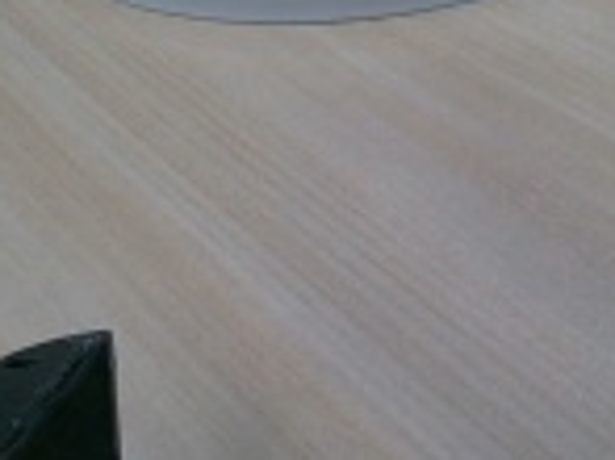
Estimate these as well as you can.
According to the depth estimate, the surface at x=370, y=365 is 133 mm from the camera.
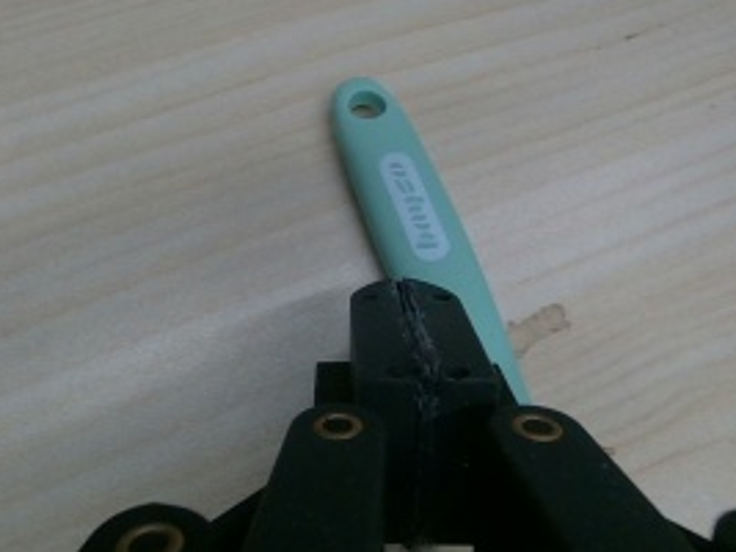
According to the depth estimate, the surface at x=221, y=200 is 126 mm from the camera.
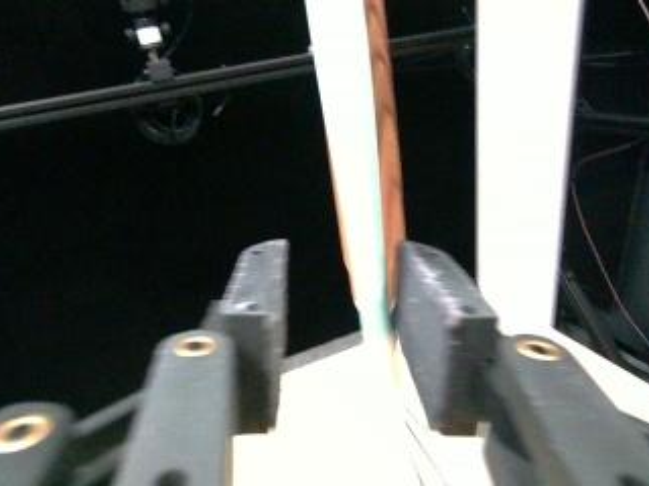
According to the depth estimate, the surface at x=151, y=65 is 885 mm from the camera.
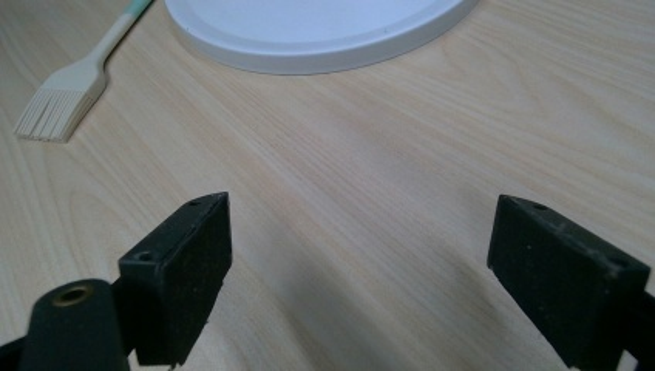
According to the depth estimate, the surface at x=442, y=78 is 158 mm from the camera.
